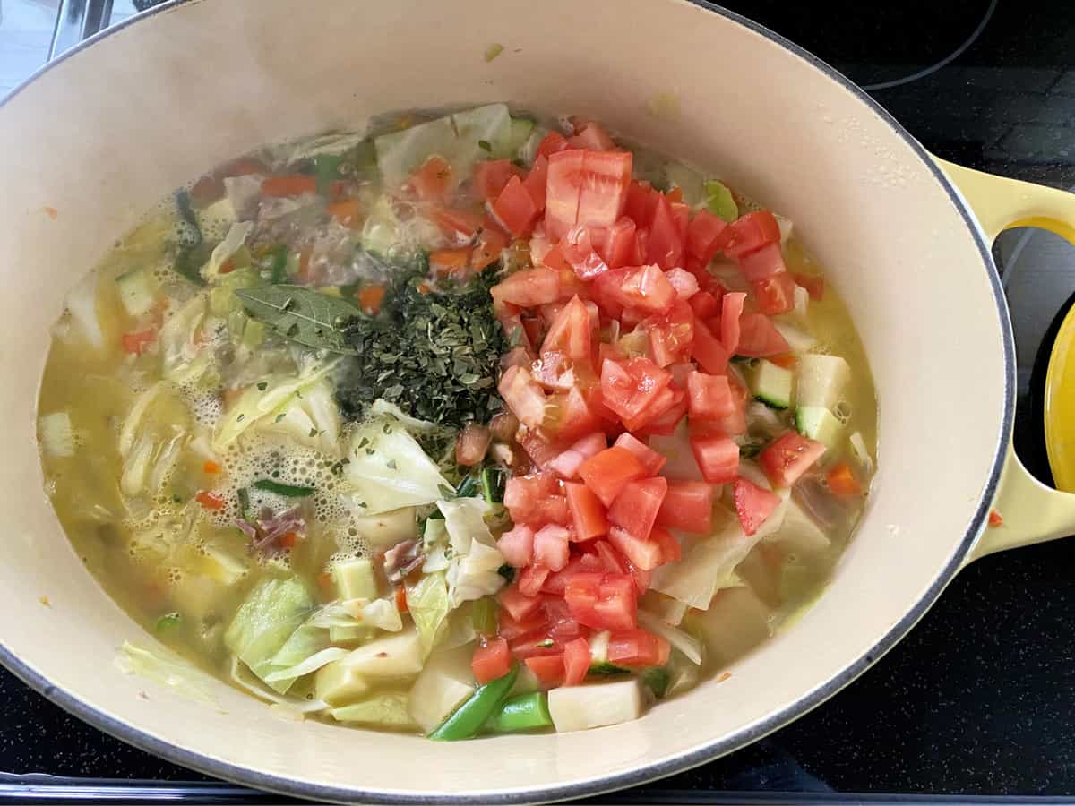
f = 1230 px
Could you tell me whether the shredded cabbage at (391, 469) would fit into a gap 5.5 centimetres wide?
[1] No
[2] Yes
[2]
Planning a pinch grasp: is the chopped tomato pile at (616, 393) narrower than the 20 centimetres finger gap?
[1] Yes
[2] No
[1]
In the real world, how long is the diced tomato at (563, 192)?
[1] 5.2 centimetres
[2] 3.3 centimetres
[2]
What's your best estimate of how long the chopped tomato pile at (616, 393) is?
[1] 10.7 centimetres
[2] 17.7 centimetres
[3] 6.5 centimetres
[2]
